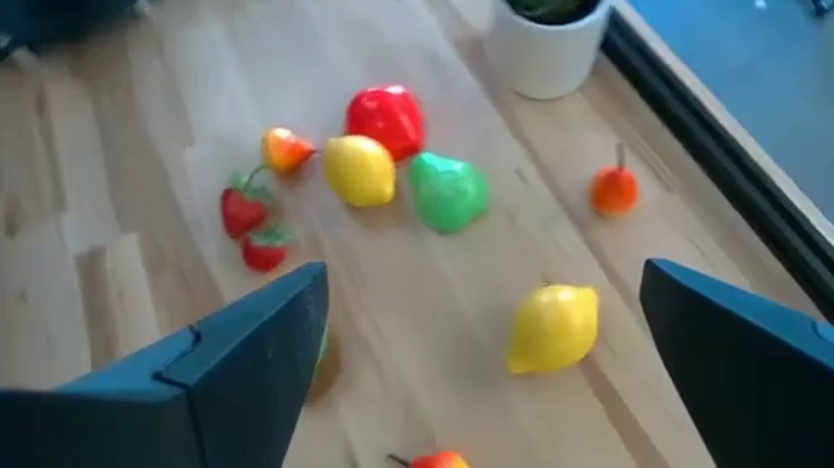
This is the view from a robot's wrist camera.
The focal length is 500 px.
If pixel rows were numbered from the bottom of the photo upward, which of the lemon at (554, 329) or the potted plant at (551, 11) would sit on a lower-numbered row?
the lemon
If a tool sits on the left side of the lemon at (554, 329) in the camera's view and pushes it sideways, will the lemon at (554, 329) move away from the gripper?
yes
To slide the potted plant at (551, 11) toward the centre of the photo, which side of it should you push on, left or right?
right
